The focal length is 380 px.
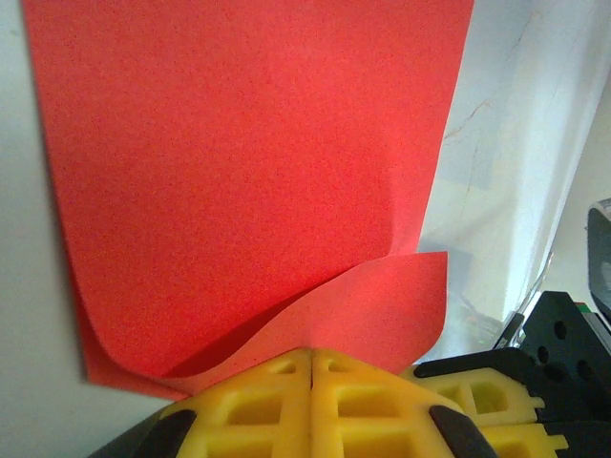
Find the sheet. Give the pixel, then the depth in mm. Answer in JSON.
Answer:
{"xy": [248, 163], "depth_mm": 63}

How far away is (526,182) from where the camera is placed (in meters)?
0.257

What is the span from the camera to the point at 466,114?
0.133m

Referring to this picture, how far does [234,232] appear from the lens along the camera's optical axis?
0.066 metres

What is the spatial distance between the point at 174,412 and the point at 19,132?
49 mm

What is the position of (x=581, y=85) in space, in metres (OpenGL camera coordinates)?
(0.237, 0.123, -0.319)

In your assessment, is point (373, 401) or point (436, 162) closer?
point (373, 401)

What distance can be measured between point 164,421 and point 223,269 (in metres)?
0.026

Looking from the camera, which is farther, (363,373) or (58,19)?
(363,373)

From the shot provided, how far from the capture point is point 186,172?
55 millimetres

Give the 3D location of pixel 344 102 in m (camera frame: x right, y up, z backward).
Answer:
(0.008, 0.026, -0.077)

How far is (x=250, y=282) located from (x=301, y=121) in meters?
0.032

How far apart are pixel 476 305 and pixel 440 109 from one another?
17.9cm

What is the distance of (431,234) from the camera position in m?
0.142

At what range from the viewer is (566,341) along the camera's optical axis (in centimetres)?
13.1

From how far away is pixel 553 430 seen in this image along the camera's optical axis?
10.7 cm

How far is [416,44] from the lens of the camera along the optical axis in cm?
9.3

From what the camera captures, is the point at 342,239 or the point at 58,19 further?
the point at 342,239
